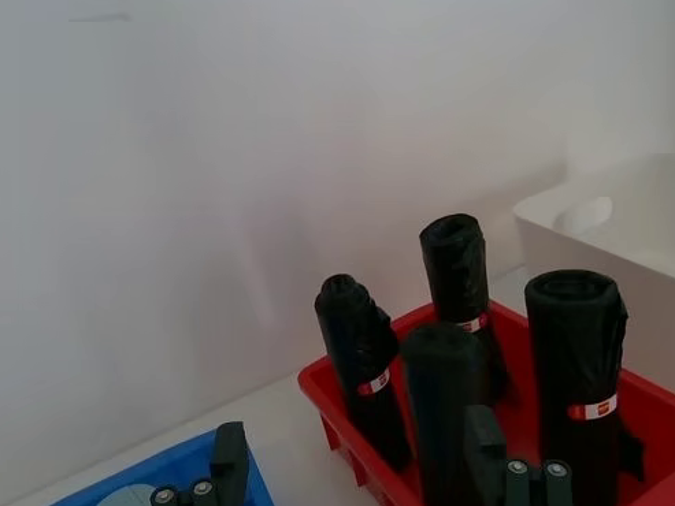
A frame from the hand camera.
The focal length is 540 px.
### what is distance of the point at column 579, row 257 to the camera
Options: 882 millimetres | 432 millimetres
432 millimetres

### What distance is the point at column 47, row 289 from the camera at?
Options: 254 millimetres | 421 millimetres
421 millimetres

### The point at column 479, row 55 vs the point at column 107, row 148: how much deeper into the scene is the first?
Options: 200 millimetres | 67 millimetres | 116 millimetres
116 millimetres

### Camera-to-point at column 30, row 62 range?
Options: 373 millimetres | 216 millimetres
373 millimetres

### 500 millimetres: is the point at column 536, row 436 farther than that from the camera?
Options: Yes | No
No

